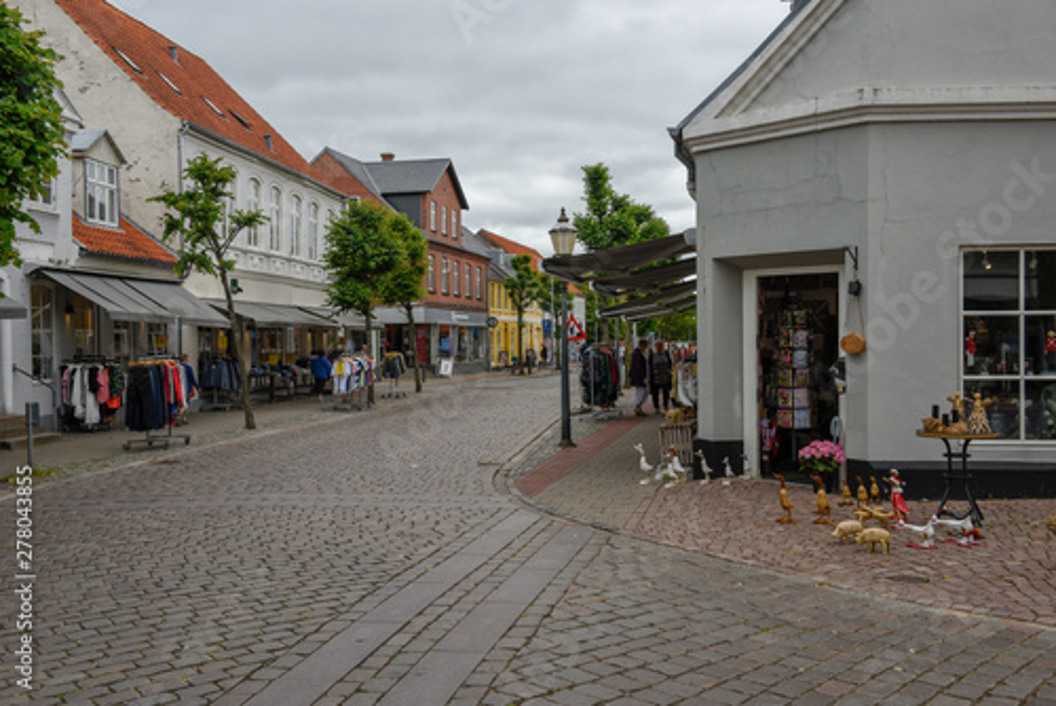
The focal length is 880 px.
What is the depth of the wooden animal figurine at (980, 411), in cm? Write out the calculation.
Edge pixels: (979, 392), (980, 435)
Real size ~ 40.6 cm
Apparent size = sqrt((980 - 979)**2 + (435 - 392)**2) = 43 px
Depth = focal length * real size / apparent size = 880 * 40.6 / 43 = 830.9 cm
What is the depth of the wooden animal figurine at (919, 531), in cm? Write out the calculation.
Edge pixels: (897, 527), (934, 527)
Real size ~ 29.3 cm
Apparent size = 934 - 897 = 37 px
Depth = focal length * real size / apparent size = 880 * 29.3 / 37 = 696.9 cm
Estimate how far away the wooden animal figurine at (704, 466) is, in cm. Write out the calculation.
Edge pixels: (699, 449), (708, 483)
Real size ~ 41.1 cm
Apparent size = sqrt((708 - 699)**2 + (483 - 449)**2) = 35 px
Depth = focal length * real size / apparent size = 880 * 41.1 / 35 = 1033.4 cm
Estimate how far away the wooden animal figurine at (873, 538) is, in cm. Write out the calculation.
Edge pixels: (857, 540), (890, 540)
Real size ~ 24.8 cm
Apparent size = 890 - 857 = 33 px
Depth = focal length * real size / apparent size = 880 * 24.8 / 33 = 661.3 cm
